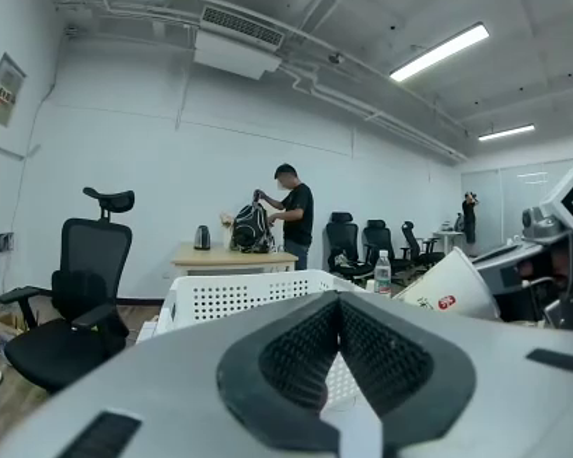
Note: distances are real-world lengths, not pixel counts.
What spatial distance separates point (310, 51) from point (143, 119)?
7.481 ft

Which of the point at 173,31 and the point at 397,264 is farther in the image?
the point at 397,264

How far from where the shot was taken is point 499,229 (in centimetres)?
343.4

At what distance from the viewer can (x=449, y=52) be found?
124.4cm

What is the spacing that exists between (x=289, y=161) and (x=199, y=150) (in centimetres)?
116.7

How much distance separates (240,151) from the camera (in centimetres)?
258.8

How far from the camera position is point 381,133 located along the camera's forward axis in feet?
11.227

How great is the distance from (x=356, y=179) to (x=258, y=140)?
1.684 meters

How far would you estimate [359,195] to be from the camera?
330.2 centimetres

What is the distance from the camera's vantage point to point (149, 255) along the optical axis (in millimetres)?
2331

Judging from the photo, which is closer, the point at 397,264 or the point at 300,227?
the point at 300,227

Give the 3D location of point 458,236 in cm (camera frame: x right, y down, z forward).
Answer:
(407.4, 34.1, 408.1)

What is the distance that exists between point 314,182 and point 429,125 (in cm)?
318.5

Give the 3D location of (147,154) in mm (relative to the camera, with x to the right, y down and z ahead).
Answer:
(-1615, -767, 2199)

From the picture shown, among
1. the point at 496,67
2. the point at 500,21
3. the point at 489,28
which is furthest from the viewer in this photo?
the point at 496,67

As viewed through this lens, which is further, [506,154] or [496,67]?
[506,154]

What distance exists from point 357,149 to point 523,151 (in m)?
4.162

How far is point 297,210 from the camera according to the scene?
209.7 cm

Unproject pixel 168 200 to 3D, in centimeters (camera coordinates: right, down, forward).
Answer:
(-135.2, -27.7, 235.6)

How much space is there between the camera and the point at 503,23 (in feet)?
3.074

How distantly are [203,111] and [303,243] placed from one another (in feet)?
6.553

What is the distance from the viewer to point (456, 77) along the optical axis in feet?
7.481

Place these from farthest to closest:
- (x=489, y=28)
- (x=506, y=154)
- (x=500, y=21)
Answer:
(x=506, y=154) → (x=489, y=28) → (x=500, y=21)
